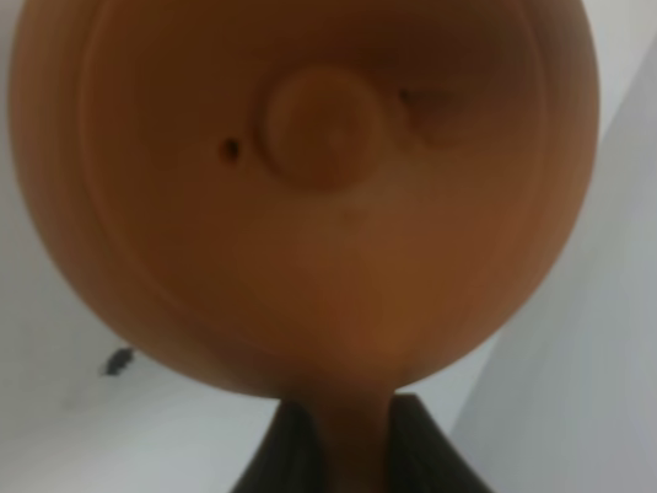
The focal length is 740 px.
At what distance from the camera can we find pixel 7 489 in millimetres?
205

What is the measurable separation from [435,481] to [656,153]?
0.36m

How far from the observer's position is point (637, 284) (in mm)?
413

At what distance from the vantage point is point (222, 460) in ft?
0.92

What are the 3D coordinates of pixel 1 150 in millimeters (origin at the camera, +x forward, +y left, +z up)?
(156, 69, 20)

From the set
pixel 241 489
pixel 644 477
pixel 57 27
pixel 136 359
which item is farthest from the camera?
pixel 644 477

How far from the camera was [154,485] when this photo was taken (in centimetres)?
25.4

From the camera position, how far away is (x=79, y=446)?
218 mm

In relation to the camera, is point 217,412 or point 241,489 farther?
point 217,412

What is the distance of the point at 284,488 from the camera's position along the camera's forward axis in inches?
3.48

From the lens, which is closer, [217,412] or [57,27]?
[57,27]

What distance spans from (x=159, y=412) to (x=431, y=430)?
6.10 inches

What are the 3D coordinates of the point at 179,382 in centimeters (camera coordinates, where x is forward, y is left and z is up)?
(23.9, 4.8, -4.4)

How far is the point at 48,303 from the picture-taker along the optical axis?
0.18 meters

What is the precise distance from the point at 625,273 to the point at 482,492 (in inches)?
14.15

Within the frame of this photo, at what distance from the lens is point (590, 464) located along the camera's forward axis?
0.42m

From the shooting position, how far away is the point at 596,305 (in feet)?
1.39

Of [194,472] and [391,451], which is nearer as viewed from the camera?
[391,451]

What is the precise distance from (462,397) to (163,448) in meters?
0.24

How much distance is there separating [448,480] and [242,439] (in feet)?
0.67

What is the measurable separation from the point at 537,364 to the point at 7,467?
1.051 ft

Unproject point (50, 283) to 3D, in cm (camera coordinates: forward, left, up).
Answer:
(18.2, 6.8, -0.9)

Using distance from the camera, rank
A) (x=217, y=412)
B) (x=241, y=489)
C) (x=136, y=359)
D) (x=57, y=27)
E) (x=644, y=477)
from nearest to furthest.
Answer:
(x=241, y=489) → (x=57, y=27) → (x=136, y=359) → (x=217, y=412) → (x=644, y=477)
